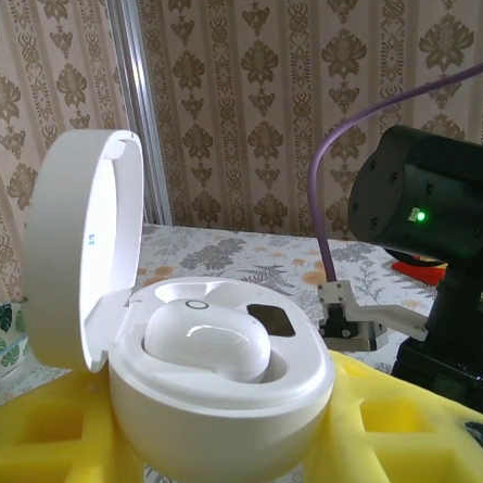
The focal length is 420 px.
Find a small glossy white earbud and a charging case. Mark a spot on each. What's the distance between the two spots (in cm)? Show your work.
Small glossy white earbud: pixel (219, 340), depth: about 7.0 cm
Charging case: pixel (203, 427), depth: about 5.7 cm
Offset across the image: about 0.9 cm
Depth offset = 7.0 - 5.7 = 1.3 cm
Straight-line distance = sqrt(offset across the image^2 + depth offset^2) = sqrt(0.9^2 + 1.3^2) = 1.6 cm
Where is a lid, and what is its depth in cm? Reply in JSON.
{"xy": [87, 202], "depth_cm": 5.6}
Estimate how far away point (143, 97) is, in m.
0.831
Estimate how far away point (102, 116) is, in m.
0.785
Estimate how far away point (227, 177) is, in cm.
83.4
